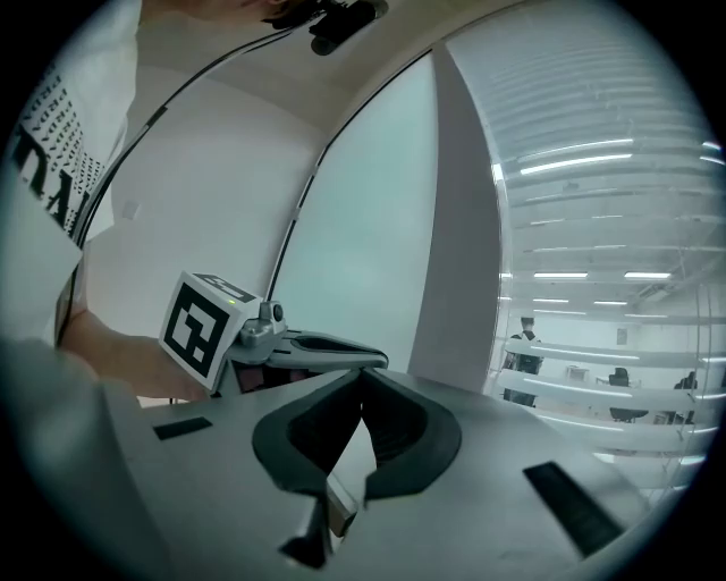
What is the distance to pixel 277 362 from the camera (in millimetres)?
109

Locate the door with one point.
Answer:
[363,226]

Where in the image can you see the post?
(461,226)

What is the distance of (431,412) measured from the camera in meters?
0.06
